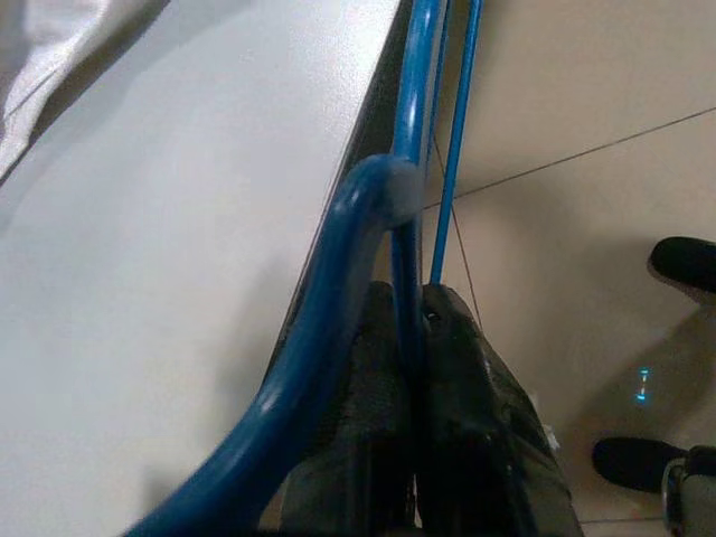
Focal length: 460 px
the surface at column 453, row 385 distance to camera: 0.06 m.
measured depth of the surface at column 96, row 87: 0.20 m.
the surface at column 493, row 270 depth: 0.81 m.
camera range to the surface at column 169, row 399: 0.15 m.
true distance the surface at column 96, row 87 to the surface at column 169, row 399: 0.14 m.
